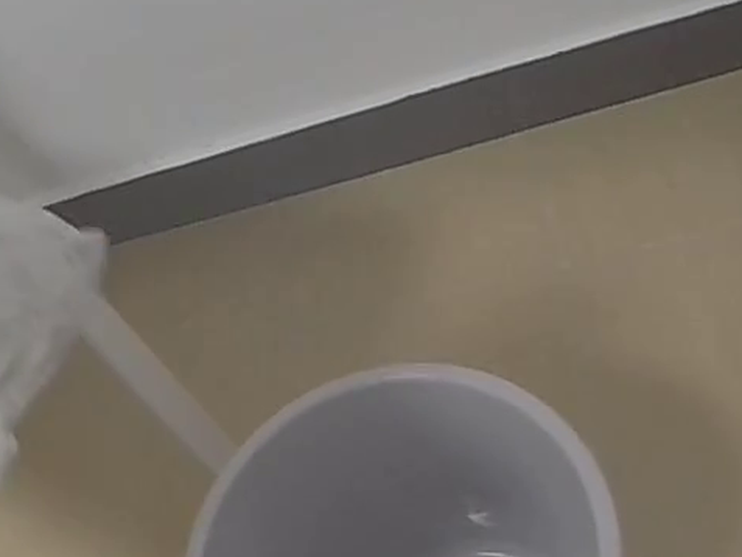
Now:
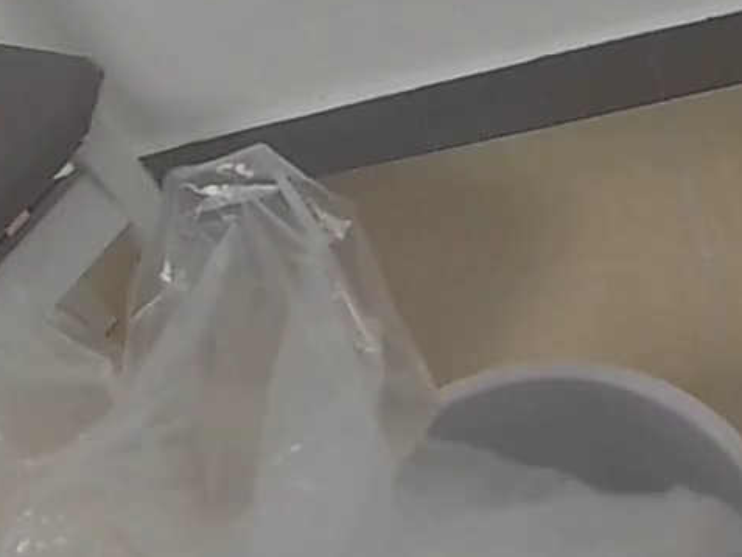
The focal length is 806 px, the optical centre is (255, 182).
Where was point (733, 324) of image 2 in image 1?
[590, 329]
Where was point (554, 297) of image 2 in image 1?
[427, 316]
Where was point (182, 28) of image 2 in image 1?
[74, 85]
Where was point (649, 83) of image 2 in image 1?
[509, 114]
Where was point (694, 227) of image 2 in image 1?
[553, 244]
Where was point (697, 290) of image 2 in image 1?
[556, 300]
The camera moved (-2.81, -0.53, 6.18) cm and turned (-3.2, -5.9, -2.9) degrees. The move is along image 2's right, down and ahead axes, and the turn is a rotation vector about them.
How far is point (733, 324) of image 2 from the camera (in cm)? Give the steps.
Match in image 1: (590, 329)
Lens distortion: too large to triangulate
Depth: about 59.1 cm
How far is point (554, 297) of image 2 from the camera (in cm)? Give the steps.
Match in image 1: (427, 316)
Lens distortion: too large to triangulate
Depth: about 69.1 cm
